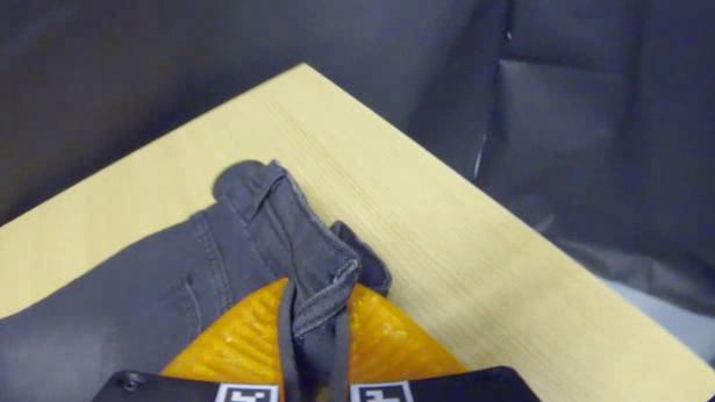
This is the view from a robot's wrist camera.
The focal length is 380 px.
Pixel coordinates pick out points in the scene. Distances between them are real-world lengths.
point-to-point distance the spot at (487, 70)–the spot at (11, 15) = 73.6 centimeters.
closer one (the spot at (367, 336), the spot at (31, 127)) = The spot at (367, 336).
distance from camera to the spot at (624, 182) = 67.9 centimeters.
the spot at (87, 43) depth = 26.4 centimeters.
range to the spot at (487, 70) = 64.4 centimeters.
